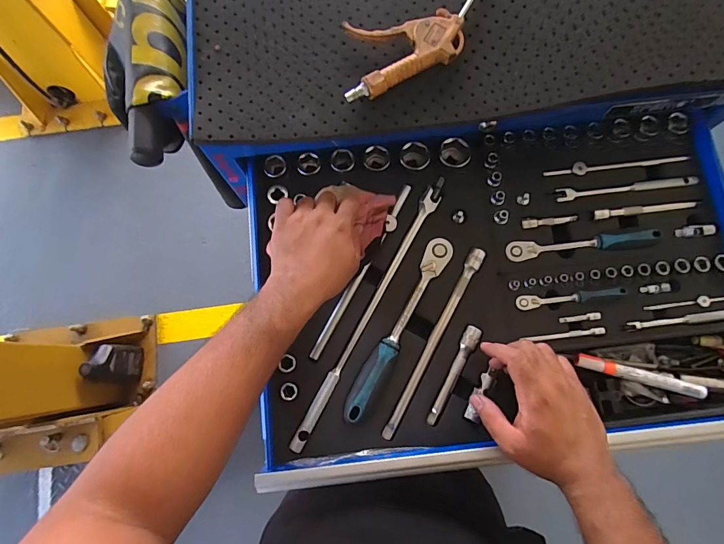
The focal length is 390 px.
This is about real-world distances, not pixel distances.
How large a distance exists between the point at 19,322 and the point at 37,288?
5.55 inches

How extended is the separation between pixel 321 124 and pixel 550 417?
38.4 centimetres

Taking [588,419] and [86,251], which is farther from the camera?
[86,251]

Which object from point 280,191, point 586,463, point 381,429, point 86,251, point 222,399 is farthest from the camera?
point 86,251

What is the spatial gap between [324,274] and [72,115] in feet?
6.042

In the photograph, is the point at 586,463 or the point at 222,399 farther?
the point at 586,463

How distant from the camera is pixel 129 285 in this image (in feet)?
5.314

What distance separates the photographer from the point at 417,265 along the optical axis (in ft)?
1.601

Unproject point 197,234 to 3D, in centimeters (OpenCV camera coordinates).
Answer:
(-68.1, -15.6, 162.4)

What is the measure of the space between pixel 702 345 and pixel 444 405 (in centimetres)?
32.6

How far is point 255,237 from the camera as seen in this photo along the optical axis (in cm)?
48.4

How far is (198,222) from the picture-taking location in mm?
1618

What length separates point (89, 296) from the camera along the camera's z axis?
1.579m

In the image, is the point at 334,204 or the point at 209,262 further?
the point at 209,262

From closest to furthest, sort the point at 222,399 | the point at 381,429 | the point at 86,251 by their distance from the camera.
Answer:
the point at 222,399 → the point at 381,429 → the point at 86,251

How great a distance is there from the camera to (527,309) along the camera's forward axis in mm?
474

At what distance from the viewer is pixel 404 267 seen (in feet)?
1.607

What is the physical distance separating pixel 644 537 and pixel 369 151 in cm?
47.2

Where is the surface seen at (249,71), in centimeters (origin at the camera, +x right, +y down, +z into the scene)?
(-13.2, -23.5, 46.2)

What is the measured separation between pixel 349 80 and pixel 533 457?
1.456 feet

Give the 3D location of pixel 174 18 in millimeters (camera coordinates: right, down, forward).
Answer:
(-263, -356, 550)

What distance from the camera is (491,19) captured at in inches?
18.47

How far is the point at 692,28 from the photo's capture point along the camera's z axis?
1.428ft
